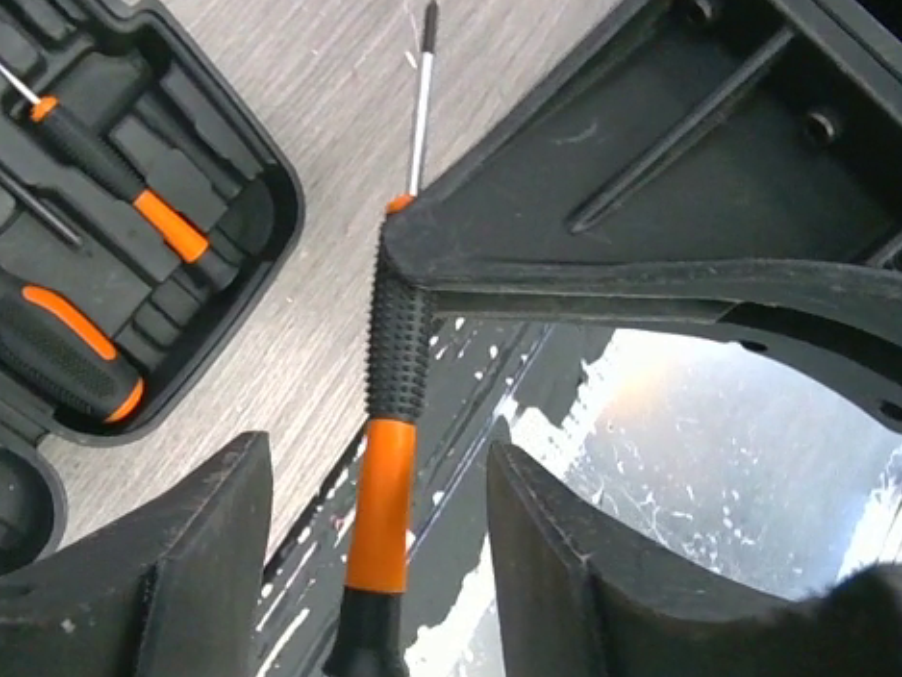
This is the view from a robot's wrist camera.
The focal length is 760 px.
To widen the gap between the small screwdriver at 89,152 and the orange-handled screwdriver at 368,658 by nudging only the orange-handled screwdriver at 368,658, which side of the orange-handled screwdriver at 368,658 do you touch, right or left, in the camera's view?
left
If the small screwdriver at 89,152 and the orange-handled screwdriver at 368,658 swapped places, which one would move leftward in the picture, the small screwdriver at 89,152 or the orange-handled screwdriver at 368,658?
the orange-handled screwdriver
